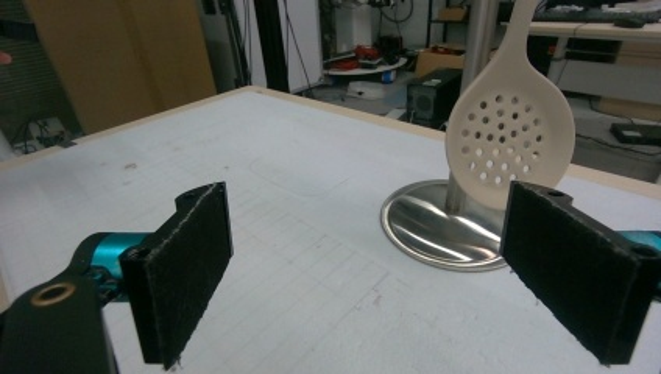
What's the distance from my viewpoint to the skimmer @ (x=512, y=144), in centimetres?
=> 24.1
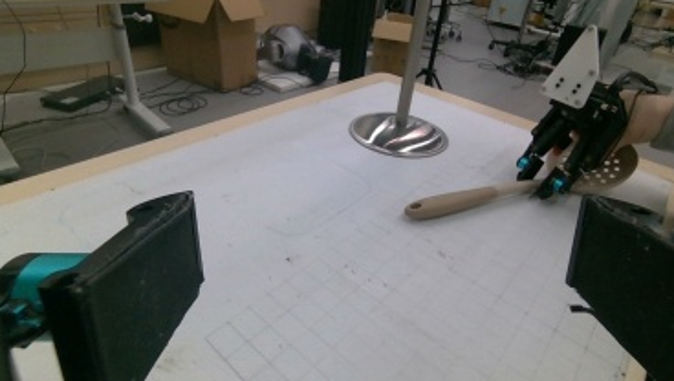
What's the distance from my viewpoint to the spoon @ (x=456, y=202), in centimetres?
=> 43.7
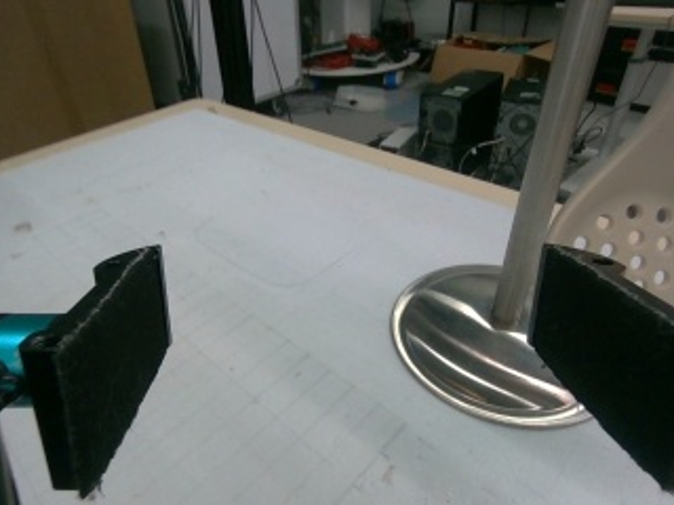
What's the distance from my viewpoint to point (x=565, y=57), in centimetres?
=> 21.2
